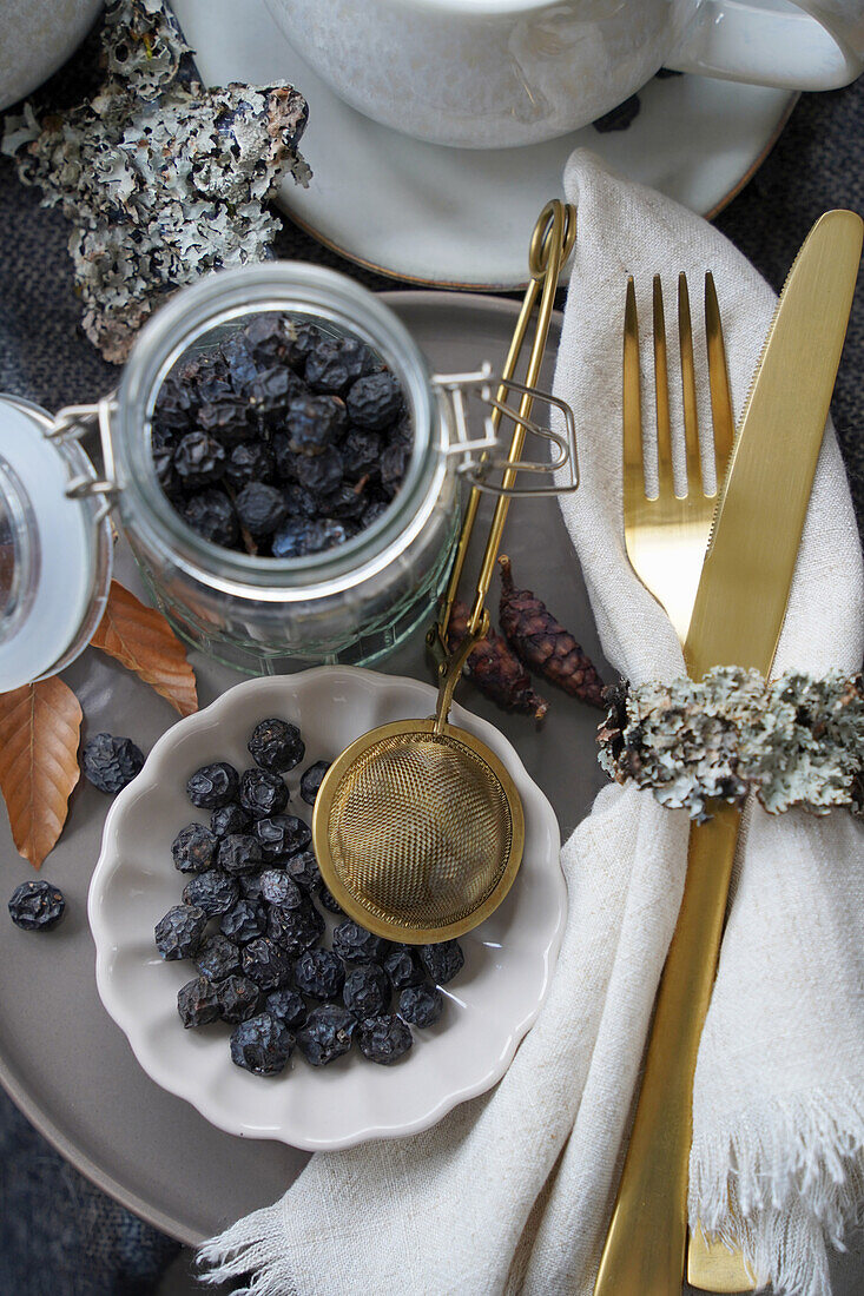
I'd like to know which is nearer the camera: the pine cone at [546, 642] or the metal clasp on jar at [494, 444]. Tell me briefly.
Answer:
Should be the metal clasp on jar.
What gripper opening do I need for the pine cone at [546, 642] in metres? Tell me briefly.
Answer:
I'd say 0.011 metres.
What distance separates the knife blade from the camera in metres? Tell me briefly.
Answer:
The depth is 0.339 metres.
How big is the gold tea ball strainer along its longest side in metres? Tell me briefly.
Answer:
Best guess, 0.149 metres.
I want to know how far the pile of dried berries at [285, 928] is from the camera. Report lengths in metres. Tell me briefly.
Answer:
It's roughly 0.343 metres from the lens.
Estimate the white scalloped dish's real width, not how big it looks in the image. Report lengths in metres. Tell me briefly.
Answer:
I'd say 0.097 metres.
